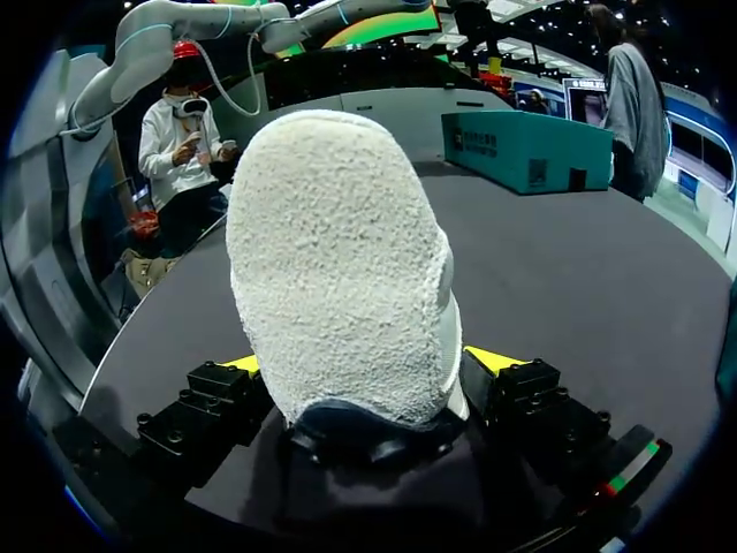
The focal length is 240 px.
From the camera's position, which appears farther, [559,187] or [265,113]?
[265,113]

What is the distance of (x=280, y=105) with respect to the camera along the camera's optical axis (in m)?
2.003

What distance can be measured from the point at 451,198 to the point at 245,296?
1.157 feet

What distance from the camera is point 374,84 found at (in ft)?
6.619

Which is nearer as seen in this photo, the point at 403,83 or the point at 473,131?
the point at 473,131

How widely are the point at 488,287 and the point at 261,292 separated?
0.168 meters

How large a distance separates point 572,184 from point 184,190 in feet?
4.163

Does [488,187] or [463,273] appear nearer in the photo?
[463,273]

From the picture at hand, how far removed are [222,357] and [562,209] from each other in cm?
44.8

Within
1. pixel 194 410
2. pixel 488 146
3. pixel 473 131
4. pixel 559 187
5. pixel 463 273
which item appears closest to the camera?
pixel 194 410

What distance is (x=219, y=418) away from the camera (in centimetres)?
5.1

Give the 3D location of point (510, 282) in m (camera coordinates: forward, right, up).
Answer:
(0.176, 0.111, -0.014)

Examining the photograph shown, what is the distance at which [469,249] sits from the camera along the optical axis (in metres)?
0.228

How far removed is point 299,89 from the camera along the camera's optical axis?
1.947 metres

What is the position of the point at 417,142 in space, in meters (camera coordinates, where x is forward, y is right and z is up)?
(2.378, 0.468, 1.324)

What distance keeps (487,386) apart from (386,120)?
262.7 centimetres

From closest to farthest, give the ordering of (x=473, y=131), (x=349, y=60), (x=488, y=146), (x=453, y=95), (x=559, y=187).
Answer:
(x=559, y=187)
(x=488, y=146)
(x=473, y=131)
(x=349, y=60)
(x=453, y=95)

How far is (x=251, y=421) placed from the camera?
7.1cm

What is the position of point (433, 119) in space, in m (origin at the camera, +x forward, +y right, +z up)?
(2.232, 0.637, 1.560)

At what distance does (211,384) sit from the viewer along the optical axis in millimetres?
62

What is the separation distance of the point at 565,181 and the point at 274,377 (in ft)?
1.640

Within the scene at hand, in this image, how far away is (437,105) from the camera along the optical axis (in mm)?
2143

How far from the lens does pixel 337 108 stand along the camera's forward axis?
2.083 m
